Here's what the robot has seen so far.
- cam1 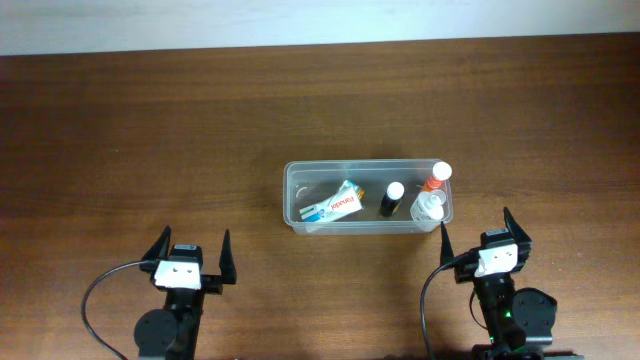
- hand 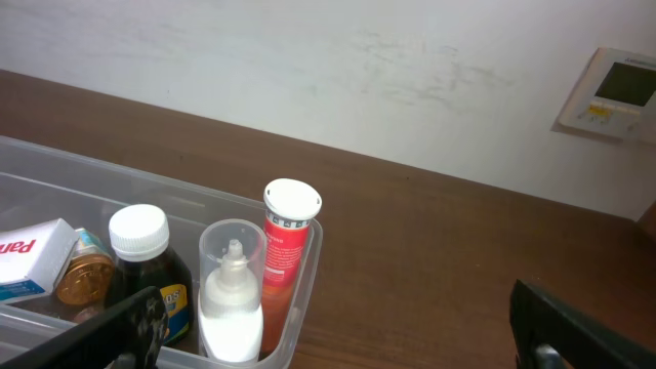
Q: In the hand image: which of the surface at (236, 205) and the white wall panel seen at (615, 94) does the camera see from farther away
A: the white wall panel seen at (615, 94)
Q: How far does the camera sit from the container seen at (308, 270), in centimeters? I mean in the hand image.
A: 20.6 centimetres
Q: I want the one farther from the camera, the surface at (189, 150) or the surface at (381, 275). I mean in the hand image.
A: the surface at (189, 150)
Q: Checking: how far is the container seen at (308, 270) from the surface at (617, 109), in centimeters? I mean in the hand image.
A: 58.2 centimetres
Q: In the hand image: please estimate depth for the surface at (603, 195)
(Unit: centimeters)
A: 61.1 centimetres
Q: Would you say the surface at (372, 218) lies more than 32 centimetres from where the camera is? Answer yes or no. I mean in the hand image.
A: yes
